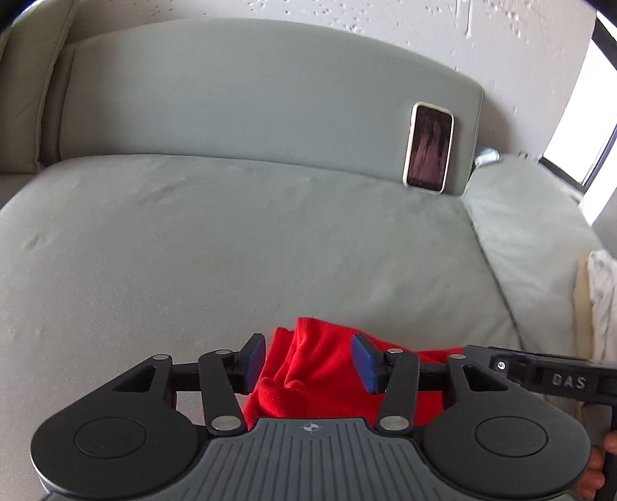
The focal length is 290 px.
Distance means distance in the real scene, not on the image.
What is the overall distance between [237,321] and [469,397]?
7.06 inches

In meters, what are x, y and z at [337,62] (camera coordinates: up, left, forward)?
(0.345, -0.041, 0.382)

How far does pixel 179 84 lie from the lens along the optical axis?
1.223 ft

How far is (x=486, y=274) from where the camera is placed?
336 mm

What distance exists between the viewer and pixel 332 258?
0.933ft

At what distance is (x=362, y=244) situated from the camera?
31.0 centimetres

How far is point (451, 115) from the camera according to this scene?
1.365ft

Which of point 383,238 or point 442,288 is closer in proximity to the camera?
point 442,288

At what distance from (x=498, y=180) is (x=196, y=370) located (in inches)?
21.37

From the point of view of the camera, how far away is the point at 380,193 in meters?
0.405

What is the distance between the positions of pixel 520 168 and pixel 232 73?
56.6cm

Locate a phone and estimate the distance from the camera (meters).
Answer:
[428,148], 0.434 meters

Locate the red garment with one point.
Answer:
[319,370]

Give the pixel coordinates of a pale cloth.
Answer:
(601, 292)

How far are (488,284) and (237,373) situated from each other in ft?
1.099

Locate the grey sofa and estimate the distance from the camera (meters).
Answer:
[239, 246], 0.272 meters

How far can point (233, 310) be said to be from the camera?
220 millimetres

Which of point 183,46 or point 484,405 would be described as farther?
point 183,46

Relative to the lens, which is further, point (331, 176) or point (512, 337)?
point (331, 176)

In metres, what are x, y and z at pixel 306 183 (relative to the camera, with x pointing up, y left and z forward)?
(0.121, 0.009, 0.383)

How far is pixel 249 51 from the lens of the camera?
0.364 m
